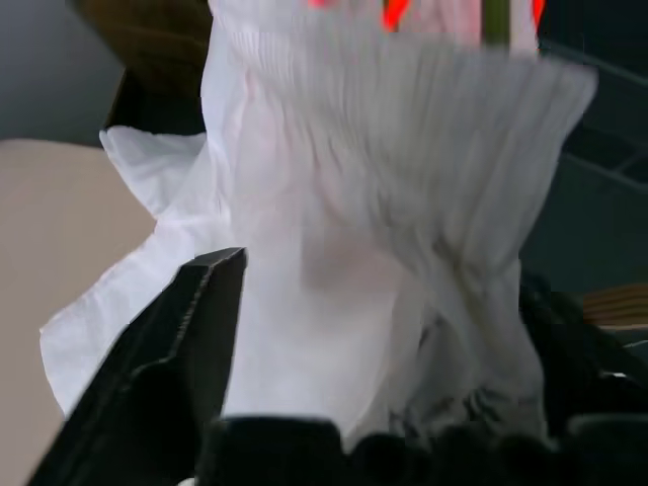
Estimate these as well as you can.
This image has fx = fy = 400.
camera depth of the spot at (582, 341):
7 centimetres.
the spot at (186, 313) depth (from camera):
7 centimetres.
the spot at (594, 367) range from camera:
6 centimetres.
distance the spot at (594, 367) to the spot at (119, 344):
7 centimetres.
